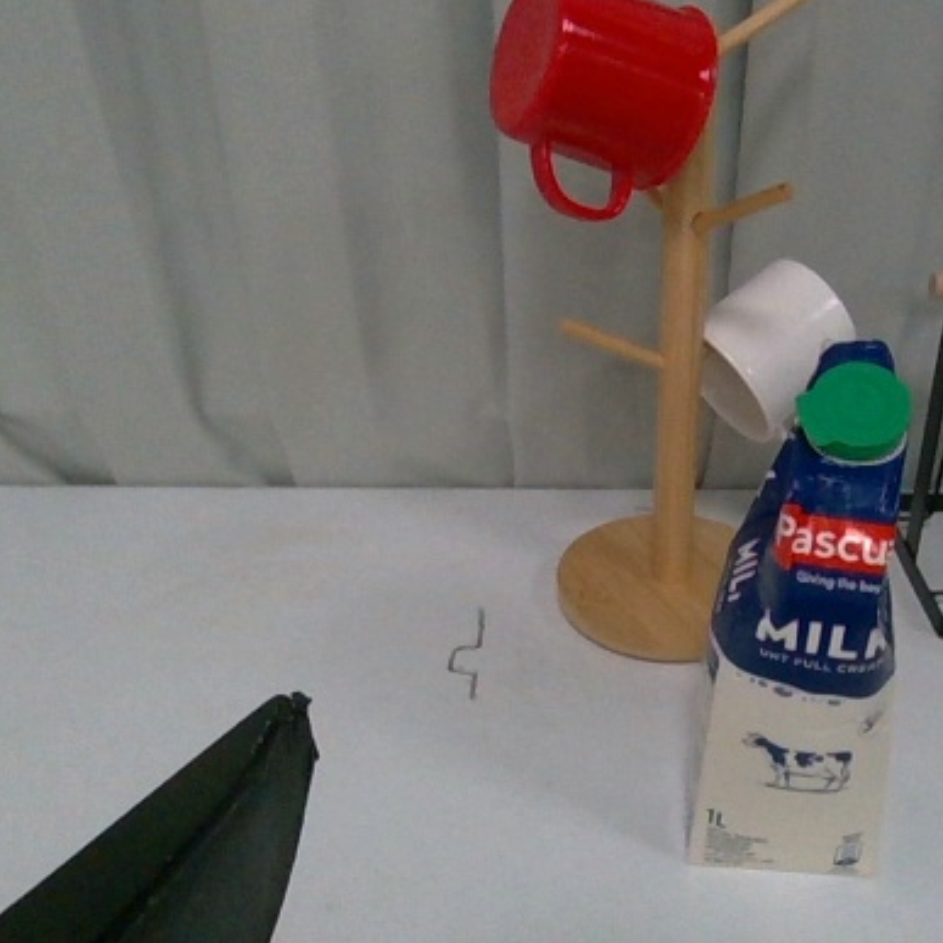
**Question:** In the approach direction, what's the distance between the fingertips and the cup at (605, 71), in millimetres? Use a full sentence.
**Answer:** The approach depth from the fingertips to the cup at (605, 71) is about 316 mm.

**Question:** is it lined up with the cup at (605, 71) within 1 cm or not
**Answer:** no

